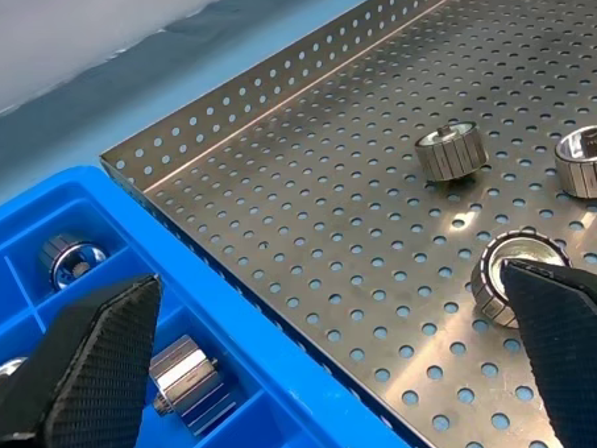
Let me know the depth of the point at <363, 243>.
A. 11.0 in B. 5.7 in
A. 11.0 in
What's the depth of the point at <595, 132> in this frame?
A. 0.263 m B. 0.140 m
A. 0.263 m
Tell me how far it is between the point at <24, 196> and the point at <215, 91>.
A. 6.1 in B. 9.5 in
A. 6.1 in
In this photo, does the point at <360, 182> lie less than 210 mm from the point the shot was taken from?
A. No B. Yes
A. No
